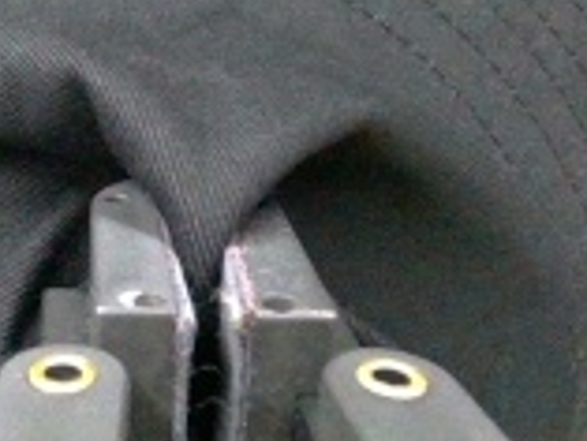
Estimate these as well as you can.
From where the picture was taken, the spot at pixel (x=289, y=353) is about 3.1 inches away.
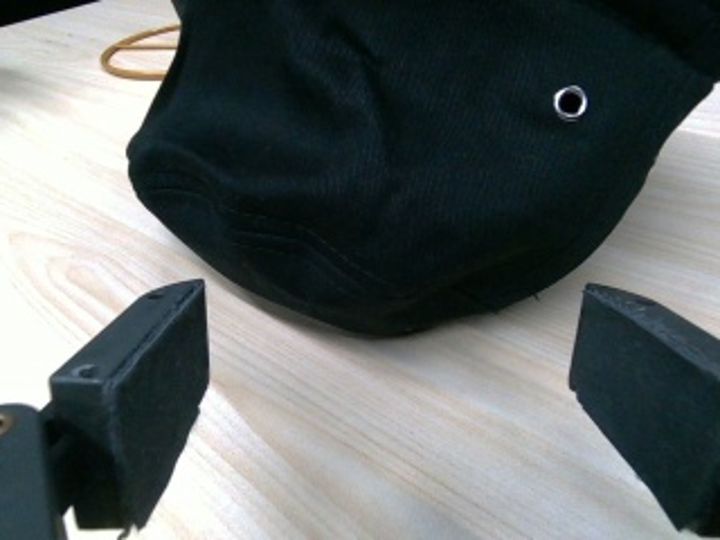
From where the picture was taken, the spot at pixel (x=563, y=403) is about 6.0 inches away.
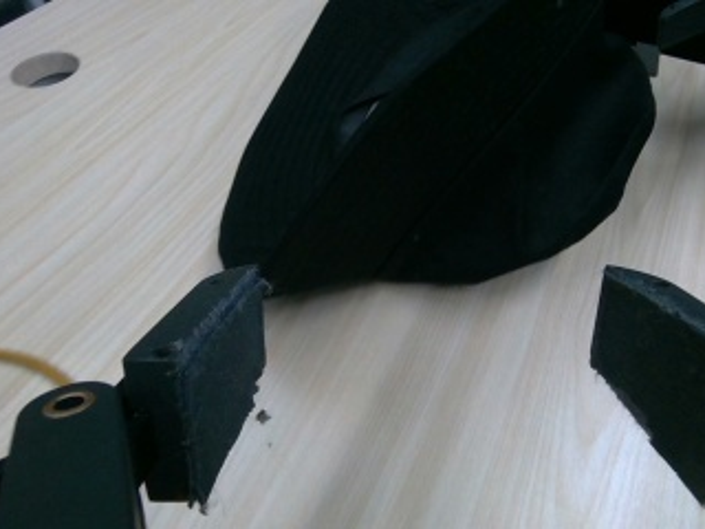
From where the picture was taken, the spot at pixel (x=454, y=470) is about 8.0 inches away.
